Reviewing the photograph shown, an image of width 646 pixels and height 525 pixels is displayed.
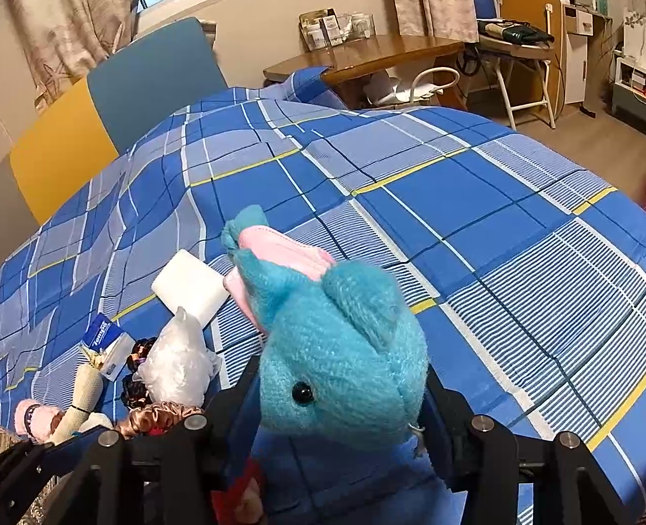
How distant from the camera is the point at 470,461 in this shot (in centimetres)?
6.1

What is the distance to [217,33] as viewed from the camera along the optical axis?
2.900ft

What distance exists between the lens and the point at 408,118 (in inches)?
16.86

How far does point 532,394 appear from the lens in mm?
145

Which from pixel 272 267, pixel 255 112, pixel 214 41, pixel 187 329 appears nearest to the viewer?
pixel 272 267

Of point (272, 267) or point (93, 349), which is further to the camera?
point (93, 349)

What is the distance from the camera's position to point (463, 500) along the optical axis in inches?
4.68

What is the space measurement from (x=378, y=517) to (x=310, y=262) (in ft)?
0.47

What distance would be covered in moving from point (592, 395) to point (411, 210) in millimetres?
225

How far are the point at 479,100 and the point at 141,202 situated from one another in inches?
65.48

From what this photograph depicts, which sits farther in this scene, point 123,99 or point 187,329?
point 123,99

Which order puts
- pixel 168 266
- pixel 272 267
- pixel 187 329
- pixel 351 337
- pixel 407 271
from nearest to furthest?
1. pixel 351 337
2. pixel 272 267
3. pixel 187 329
4. pixel 407 271
5. pixel 168 266

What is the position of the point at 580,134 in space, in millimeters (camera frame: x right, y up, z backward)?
(1361, 723, -1130)

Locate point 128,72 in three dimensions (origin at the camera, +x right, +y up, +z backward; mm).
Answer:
(-571, 563, -647)

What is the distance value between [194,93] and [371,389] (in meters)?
0.94

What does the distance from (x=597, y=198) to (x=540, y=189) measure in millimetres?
73

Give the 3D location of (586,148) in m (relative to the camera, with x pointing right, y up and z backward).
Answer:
(1.293, 0.599, -1.045)

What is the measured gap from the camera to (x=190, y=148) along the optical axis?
0.47 metres

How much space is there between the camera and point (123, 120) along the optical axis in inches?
27.39

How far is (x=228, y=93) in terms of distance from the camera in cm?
76.7

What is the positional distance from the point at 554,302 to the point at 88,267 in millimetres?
713

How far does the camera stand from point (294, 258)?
133 millimetres

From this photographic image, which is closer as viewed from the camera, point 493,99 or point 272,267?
point 272,267
